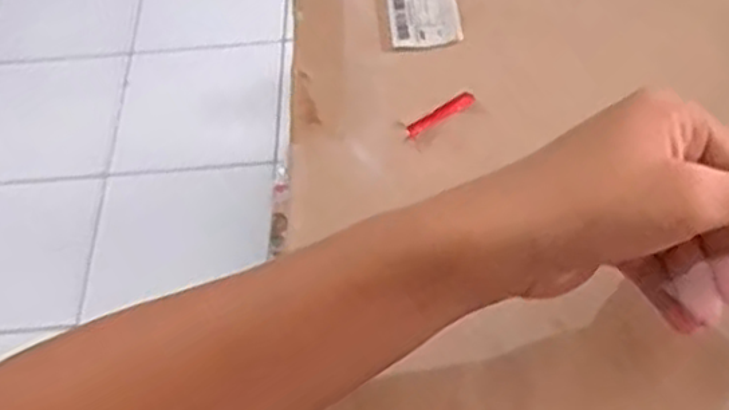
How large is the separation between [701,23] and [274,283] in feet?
0.967

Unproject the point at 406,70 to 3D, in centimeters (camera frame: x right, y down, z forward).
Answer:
(2.4, -7.6, 51.8)

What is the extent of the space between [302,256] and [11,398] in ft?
0.377

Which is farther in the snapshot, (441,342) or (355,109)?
(355,109)

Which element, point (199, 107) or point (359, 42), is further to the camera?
point (199, 107)

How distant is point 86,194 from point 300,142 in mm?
1522

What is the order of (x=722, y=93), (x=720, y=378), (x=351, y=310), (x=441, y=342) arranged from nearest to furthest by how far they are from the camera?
1. (x=351, y=310)
2. (x=720, y=378)
3. (x=441, y=342)
4. (x=722, y=93)

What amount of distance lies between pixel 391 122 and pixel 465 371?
155 millimetres

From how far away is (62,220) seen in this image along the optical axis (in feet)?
6.411

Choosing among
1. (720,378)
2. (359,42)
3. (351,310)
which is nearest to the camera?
(351,310)

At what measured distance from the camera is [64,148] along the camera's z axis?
6.460ft

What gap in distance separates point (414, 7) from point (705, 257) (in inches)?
10.34

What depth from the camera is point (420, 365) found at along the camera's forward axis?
405 millimetres

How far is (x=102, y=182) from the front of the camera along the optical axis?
192.6cm

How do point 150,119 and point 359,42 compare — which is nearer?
point 359,42

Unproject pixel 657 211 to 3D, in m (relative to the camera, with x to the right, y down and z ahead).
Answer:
(0.104, 0.002, 0.318)

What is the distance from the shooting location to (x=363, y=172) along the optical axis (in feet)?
1.597

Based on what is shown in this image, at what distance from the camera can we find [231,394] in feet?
1.104

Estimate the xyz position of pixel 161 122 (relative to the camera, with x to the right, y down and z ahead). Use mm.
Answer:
(-424, -173, 1974)

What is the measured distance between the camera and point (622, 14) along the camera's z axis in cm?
49.9

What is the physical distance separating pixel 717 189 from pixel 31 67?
2.071m

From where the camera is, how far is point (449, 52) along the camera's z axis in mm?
521

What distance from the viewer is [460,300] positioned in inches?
13.50
